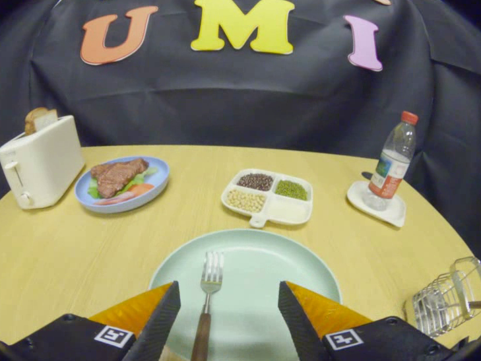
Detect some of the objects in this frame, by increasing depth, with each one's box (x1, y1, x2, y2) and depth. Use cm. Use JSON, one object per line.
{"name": "plastic bottle", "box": [363, 112, 418, 211], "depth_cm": 30.4}
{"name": "cooked steak", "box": [91, 158, 148, 199], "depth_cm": 35.4}
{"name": "white divided tray", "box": [221, 168, 313, 228], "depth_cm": 35.7}
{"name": "blue plate", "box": [75, 156, 170, 213], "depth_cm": 39.7}

